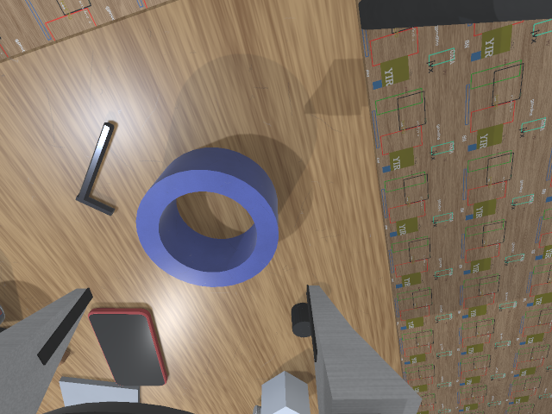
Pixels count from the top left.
1. What is the depth value of the phone at (129, 345)?
1) 0.614 m 2) 0.361 m 3) 1.043 m 4) 1.771 m
2
2. From where the camera stands, is the spot at pixel (537, 155) or the tile at (96, 392) closer?
1) the tile at (96, 392) 2) the spot at pixel (537, 155)
1
3. Checking: how far is the hex key at (94, 171) from the block at (285, 395)?
1) 0.155 m 2) 0.034 m 3) 0.333 m 4) 0.072 m
3
4. please estimate depth for the spot at pixel (411, 327)
1) 1.702 m 2) 2.621 m
1
5. depth of the block at (285, 395)
1) 0.375 m 2) 0.629 m
1
6. Check: the hex key at (94, 171) nearer than 0.14 m to camera?
1) No 2) Yes
1
7. Along the viewing direction, how far away is the cap at (300, 320)?
1) 0.550 m 2) 1.627 m 3) 0.320 m 4) 0.946 m
3
8. What is the distance between the camera and the spot at pixel (33, 209)?
1) 0.278 m 2) 0.139 m
1
